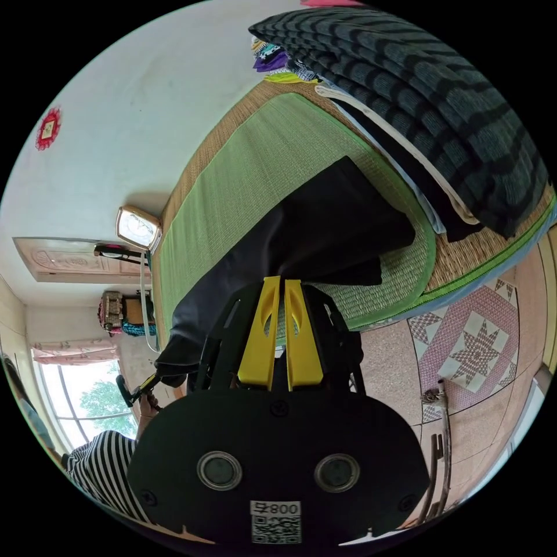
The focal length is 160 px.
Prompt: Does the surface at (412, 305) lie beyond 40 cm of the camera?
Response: No.

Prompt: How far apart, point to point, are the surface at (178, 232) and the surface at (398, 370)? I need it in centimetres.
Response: 125.4 cm.

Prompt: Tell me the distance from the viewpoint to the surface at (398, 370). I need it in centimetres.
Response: 59.7 cm.

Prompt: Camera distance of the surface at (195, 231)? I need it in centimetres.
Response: 55.3 cm.

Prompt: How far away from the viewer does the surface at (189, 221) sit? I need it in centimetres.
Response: 59.3 cm.

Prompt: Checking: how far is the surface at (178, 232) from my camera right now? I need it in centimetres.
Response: 67.0 cm.

